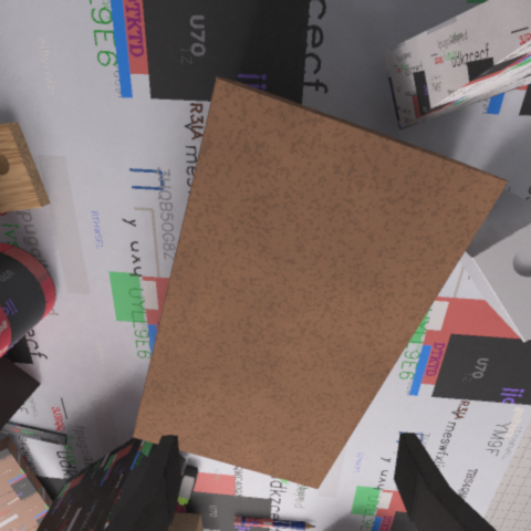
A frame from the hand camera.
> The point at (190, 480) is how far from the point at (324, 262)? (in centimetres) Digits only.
30.4
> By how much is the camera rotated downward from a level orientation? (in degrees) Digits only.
65
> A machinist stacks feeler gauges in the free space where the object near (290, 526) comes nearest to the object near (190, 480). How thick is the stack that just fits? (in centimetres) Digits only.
5.9
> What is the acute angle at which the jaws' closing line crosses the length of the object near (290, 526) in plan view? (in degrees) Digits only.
0
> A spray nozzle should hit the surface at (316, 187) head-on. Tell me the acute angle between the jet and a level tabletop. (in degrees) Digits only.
90
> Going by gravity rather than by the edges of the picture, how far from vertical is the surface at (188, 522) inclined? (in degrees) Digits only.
0
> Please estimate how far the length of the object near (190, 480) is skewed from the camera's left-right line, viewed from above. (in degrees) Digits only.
74
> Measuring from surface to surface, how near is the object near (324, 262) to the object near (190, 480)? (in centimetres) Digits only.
11.1
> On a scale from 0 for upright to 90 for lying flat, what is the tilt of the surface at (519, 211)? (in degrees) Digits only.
0
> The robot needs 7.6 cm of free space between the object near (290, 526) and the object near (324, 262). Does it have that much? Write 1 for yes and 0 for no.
1
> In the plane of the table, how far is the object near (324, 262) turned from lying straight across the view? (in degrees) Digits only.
72
